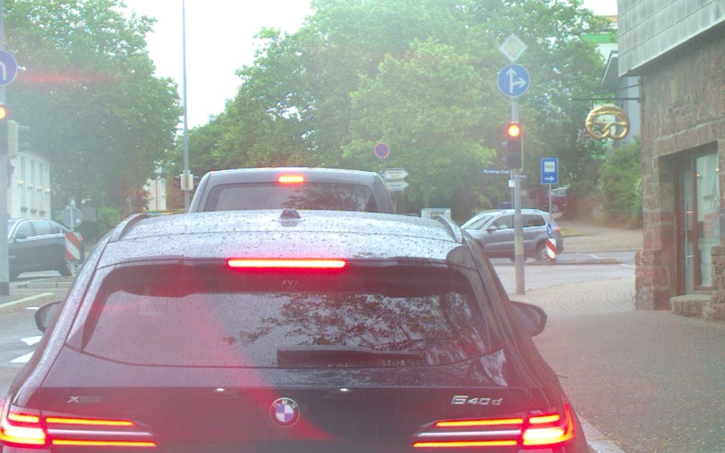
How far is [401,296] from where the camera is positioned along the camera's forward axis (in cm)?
534

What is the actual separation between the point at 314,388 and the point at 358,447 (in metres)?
0.21

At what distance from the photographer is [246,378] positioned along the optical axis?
5264mm

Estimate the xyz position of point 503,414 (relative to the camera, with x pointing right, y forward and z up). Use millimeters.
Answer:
(387, 5365, -513)

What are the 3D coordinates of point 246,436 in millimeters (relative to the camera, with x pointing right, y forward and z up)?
(-315, 5272, -563)

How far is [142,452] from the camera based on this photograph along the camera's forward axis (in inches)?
211

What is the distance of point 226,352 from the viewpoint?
5325 mm

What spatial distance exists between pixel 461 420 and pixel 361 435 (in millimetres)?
275

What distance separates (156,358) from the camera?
5.32 m

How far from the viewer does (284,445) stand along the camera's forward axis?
17.3 feet

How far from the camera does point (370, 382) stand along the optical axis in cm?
529

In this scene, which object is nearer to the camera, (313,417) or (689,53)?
(313,417)

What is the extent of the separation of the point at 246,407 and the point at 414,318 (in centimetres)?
52

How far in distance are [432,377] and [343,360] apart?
250 millimetres

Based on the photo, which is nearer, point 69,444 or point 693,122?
point 69,444

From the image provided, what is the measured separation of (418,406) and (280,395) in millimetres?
379

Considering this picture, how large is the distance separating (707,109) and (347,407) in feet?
63.2

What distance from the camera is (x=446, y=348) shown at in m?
5.34

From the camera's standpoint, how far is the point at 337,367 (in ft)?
17.2

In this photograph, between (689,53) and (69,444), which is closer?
(69,444)

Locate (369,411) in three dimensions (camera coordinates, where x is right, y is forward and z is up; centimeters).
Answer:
(2, 527, -50)
